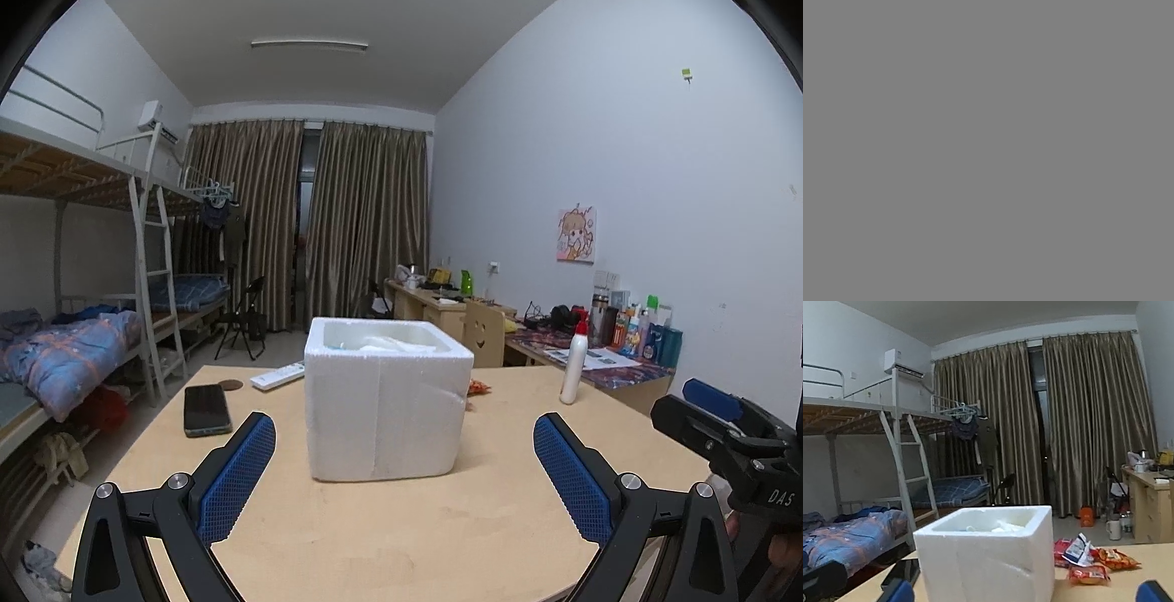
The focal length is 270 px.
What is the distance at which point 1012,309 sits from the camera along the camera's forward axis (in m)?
3.57

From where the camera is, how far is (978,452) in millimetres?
3715

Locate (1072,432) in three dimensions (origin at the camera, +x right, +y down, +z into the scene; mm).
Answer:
(1159, -289, 3628)

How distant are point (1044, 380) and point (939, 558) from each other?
3.97m

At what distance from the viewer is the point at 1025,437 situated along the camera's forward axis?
394.8cm

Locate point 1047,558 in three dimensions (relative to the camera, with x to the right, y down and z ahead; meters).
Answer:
(0.092, 0.168, 0.390)

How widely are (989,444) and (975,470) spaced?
0.56m

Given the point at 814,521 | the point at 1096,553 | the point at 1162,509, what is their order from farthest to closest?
1. the point at 814,521
2. the point at 1162,509
3. the point at 1096,553

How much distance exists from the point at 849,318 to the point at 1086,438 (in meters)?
3.66

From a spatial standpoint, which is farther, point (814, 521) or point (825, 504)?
point (825, 504)

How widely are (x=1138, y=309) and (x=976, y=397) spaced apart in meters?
2.86

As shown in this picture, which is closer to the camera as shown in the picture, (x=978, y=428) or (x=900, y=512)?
(x=900, y=512)

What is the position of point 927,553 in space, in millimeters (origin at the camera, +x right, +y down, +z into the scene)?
(-91, 142, 359)

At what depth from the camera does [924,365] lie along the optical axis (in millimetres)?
4390

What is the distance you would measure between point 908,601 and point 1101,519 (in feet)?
12.06

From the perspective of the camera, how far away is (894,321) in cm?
354.1

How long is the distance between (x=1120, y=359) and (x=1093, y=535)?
2567mm

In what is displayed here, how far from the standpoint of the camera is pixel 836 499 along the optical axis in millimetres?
2499

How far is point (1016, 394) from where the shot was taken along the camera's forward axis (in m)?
4.00

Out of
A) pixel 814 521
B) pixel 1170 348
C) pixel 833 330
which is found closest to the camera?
pixel 814 521

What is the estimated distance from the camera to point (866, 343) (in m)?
3.14

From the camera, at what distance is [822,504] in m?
2.32
